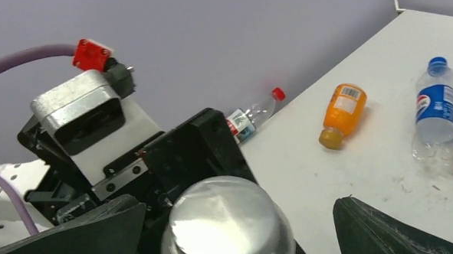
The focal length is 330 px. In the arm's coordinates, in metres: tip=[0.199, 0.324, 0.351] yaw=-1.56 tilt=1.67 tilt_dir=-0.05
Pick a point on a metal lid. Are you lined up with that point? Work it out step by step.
Metal lid: at (225, 223)
Going straight down, the gripper lands at: (251, 218)
Offset right in the image ≈ -0.012 m
Offset up in the image ≈ -0.001 m
Image right, in the arm's axes = (cos(yaw), sin(yaw)) = (cos(-1.56), sin(-1.56)) = (0.011, -1.000)
Image up, in the arm's axes = (-sin(yaw), cos(yaw)) = (1.000, 0.011)
Move = offset right * image right + offset up * image up = -0.012 * (0.011, -1.000) + (-0.001) * (1.000, 0.011) = (-0.001, 0.012) m
Target = tip + move = (0.199, 0.324) + (-0.001, 0.012) = (0.198, 0.336) m
Length of the move = sqrt((-0.001)^2 + 0.012^2) = 0.012 m
Lined up (within 0.02 m)? 0.012 < 0.02, so yes
